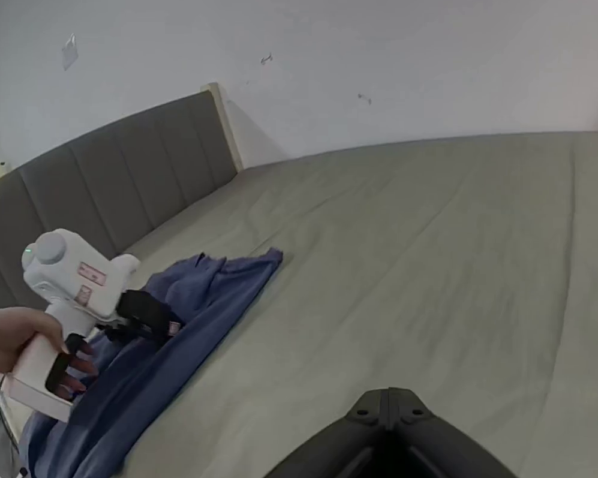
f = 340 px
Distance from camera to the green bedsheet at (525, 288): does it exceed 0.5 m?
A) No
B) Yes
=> A
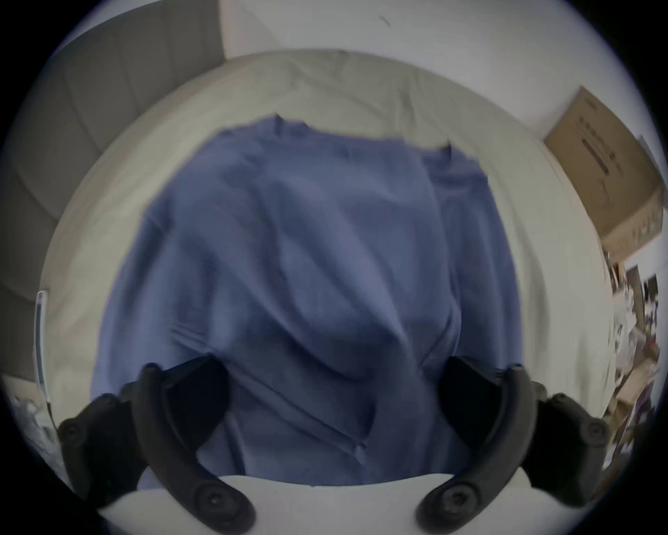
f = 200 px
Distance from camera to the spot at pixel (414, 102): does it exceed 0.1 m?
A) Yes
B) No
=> A
